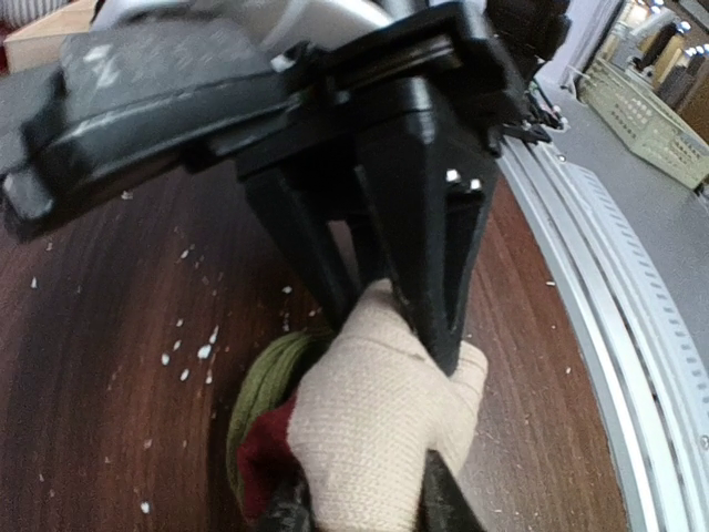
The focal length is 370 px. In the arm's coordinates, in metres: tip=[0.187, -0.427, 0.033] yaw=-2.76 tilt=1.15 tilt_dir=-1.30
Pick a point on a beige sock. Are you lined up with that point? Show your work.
Beige sock: at (366, 432)
Going straight down, the gripper lands at: (368, 467)
Error right in the picture ≈ -0.007 m
Error up in the picture ≈ 0.002 m
Picture right, in the arm's axes = (cos(yaw), sin(yaw)) = (cos(-2.76), sin(-2.76)) = (-0.928, -0.372)
Picture up, in the arm's axes = (-sin(yaw), cos(yaw)) = (0.372, -0.928)
Move = error right × picture right + error up × picture up = -0.007 × (-0.928, -0.372) + 0.002 × (0.372, -0.928) = (0.007, 0.001) m
New position = tip + move = (0.187, -0.427) + (0.007, 0.001) = (0.194, -0.426) m
Length of the move = √(0.007² + 0.001²) = 0.007 m
Lined up (within 0.02 m)? 0.007 < 0.02, so yes
